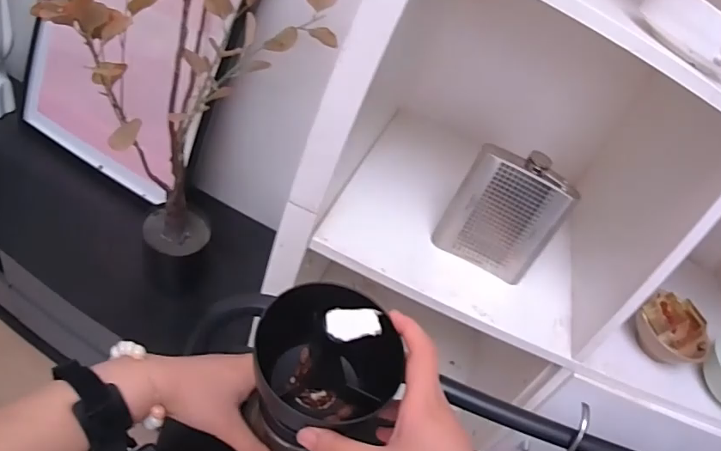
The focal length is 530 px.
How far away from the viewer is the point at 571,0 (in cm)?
37.0

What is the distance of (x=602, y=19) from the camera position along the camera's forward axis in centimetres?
37.0

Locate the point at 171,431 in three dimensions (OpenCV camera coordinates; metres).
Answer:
(-0.198, 0.202, 0.482)

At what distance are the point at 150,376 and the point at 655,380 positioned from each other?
0.61 m

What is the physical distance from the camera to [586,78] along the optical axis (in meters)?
0.79

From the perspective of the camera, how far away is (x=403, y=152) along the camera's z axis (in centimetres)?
83.9

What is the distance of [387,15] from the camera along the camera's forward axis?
0.43 m

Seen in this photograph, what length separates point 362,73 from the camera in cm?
46.5

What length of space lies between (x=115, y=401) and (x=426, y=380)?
0.19 metres

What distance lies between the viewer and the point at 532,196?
576mm

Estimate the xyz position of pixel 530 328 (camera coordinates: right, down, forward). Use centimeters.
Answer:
(19.9, 12.4, 59.9)

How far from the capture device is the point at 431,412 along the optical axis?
0.28m

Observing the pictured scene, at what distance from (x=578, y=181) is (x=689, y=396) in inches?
15.96

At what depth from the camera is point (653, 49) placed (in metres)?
0.37

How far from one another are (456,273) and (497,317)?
0.244 ft

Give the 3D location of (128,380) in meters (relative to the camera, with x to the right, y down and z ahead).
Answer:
(-0.150, 0.095, 0.301)

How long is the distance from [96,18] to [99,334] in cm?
50.6
